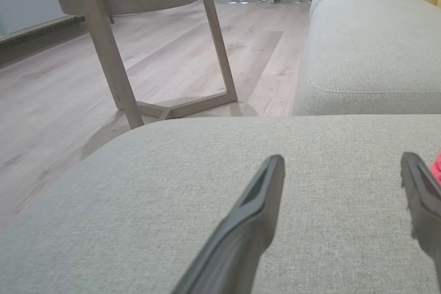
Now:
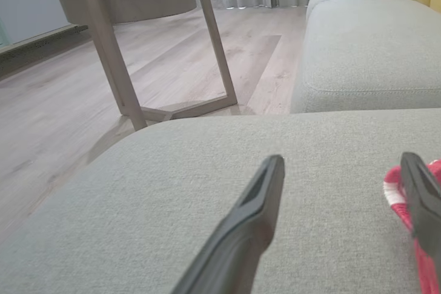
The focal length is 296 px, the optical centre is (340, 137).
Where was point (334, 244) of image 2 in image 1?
[346, 277]
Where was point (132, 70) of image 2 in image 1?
[131, 63]
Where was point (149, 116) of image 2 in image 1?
[146, 111]
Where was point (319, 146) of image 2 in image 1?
[327, 155]
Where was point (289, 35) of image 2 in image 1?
[292, 31]
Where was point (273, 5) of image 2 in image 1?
[276, 1]
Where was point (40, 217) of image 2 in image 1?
[15, 230]
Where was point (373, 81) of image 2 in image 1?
[382, 83]
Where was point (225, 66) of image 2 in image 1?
[225, 62]
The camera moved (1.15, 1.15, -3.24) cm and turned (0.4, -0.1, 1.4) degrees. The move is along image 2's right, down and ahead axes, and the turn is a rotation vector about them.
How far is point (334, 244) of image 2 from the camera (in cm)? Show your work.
In image 1: (346, 277)
Lens distortion: small
With the camera's turn undone = (346, 277) rotated by (-0.4, 0.1, -1.4) degrees = (350, 279)
Disparity in y = 279 - 244 = 35 px
Pixels from centre = 279 - 137 = 142 px
Depth = (focal length * move down - pixels from centre * move ahead) / disparity = (296 * 1.15 - 142 * (-3.24)) / 35 = (340.4 - (-460.08)) / 35 = 800.48 / 35 = 22.9 cm
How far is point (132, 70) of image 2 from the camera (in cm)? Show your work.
In image 1: (131, 63)
Lens distortion: too large to triangulate
Depth by eye: about 166.7 cm
